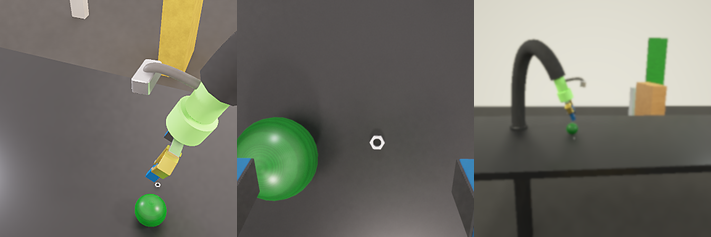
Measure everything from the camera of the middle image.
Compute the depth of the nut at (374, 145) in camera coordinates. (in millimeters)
~239 mm

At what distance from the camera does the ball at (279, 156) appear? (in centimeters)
~19.7 cm

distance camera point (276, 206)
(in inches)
~10.1 in

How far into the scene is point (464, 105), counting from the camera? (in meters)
~0.233 m

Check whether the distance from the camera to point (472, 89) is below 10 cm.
no

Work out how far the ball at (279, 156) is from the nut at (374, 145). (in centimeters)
~7.4 cm

